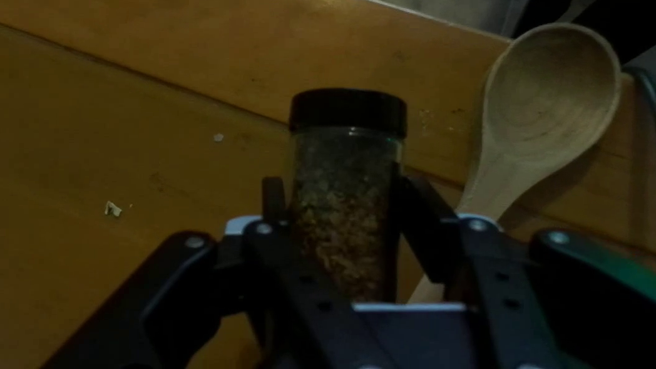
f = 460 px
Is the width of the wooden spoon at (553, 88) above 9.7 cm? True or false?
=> False.
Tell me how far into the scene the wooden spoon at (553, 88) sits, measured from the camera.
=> 21.5 cm.
